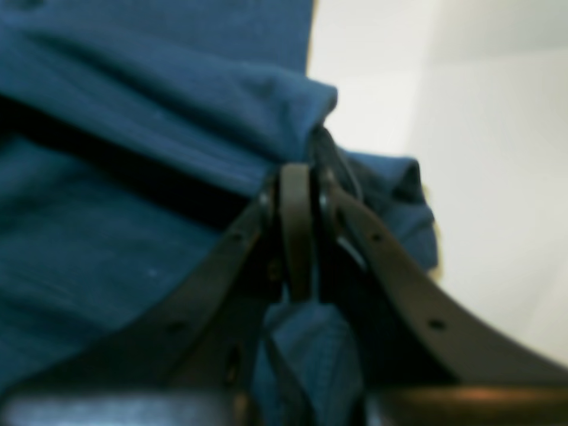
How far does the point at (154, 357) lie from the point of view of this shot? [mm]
50 mm.

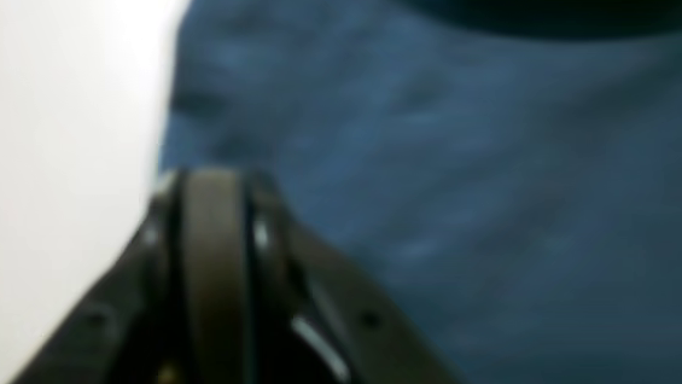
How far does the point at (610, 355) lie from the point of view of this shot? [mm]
164 mm.

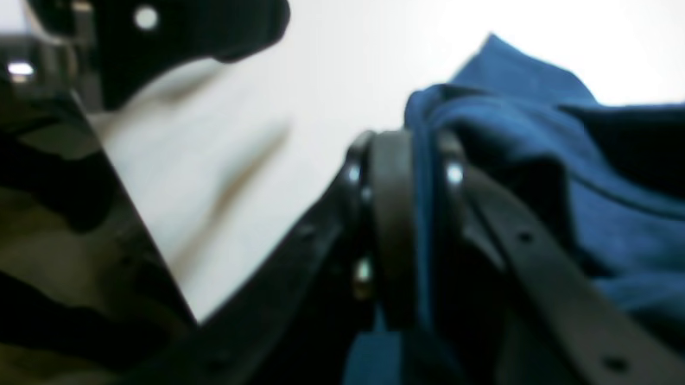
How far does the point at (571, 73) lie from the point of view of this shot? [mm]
225 mm.

